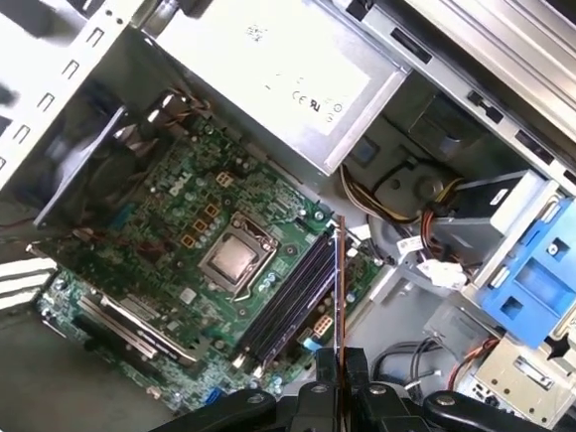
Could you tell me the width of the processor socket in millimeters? Around 49 mm
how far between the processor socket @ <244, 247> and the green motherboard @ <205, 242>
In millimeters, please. Around 39 mm
